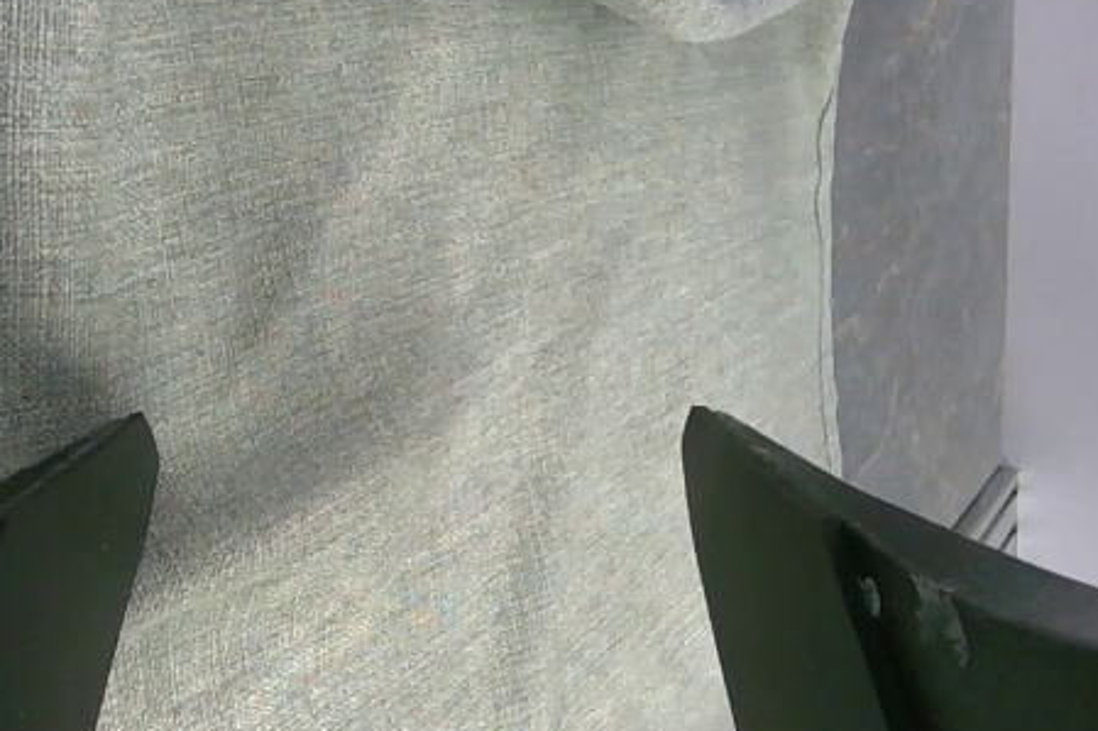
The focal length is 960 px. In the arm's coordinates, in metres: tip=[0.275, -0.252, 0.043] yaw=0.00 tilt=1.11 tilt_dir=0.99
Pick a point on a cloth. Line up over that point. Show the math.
Cloth: at (331, 103)
Spot straight below the gripper: (268, 420)
Gap right in the picture ≈ 0.014 m
Gap up in the picture ≈ 0.059 m
Picture right, in the arm's axes = (cos(yaw), sin(yaw)) = (cos(0.00), sin(0.00)) = (1.000, 0.000)
Picture up, in the arm's axes = (-sin(yaw), cos(yaw)) = (0.000, 1.000)
Move = gap right × picture right + gap up × picture up = 0.014 × (1.000, 0.000) + 0.059 × (0.000, 1.000) = (0.014, 0.059) m
New position = tip + move = (0.275, -0.252) + (0.014, 0.059) = (0.289, -0.193) m
Distance to move = √(0.014² + 0.059²) = 0.061 m
Lined up before the move (within 0.02 m)? 0.061 ≥ 0.02, so no
